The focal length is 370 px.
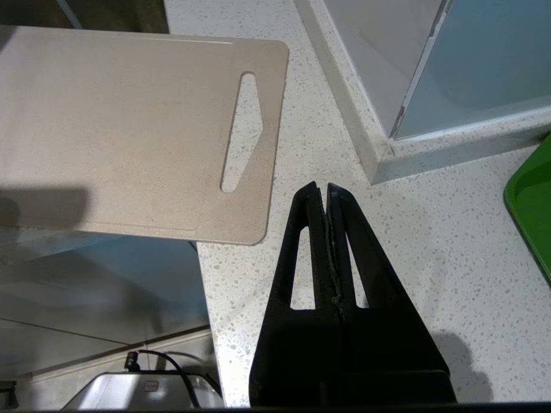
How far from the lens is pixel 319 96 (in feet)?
1.593

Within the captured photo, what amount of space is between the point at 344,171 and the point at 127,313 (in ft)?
1.828

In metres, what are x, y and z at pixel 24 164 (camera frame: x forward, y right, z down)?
(0.433, -0.292, -0.049)

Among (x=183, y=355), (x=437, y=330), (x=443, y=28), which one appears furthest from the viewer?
(x=183, y=355)

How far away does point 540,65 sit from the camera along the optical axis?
0.331m

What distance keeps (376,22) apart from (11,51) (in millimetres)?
481

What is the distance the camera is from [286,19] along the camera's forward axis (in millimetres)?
536

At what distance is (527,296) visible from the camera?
39.8 centimetres

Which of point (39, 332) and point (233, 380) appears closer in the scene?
point (233, 380)

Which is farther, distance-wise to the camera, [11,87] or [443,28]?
[11,87]

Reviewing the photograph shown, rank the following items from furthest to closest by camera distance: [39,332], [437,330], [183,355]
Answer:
[183,355] → [39,332] → [437,330]

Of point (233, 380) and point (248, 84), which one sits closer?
point (233, 380)

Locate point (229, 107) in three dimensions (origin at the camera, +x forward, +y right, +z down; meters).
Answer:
(0.474, -0.060, -0.127)

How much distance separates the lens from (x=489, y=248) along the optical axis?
419 mm

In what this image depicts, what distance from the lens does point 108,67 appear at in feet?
1.616

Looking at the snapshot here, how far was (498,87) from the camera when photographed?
34.7 cm

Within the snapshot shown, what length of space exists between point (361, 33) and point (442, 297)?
0.299m

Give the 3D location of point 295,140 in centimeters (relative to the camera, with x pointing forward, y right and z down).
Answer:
(46.0, 2.5, -8.3)

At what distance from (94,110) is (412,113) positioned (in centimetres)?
37.9

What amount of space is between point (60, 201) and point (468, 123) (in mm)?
465

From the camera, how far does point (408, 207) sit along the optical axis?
435 millimetres

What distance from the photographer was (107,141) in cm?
44.8

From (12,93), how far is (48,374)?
950mm
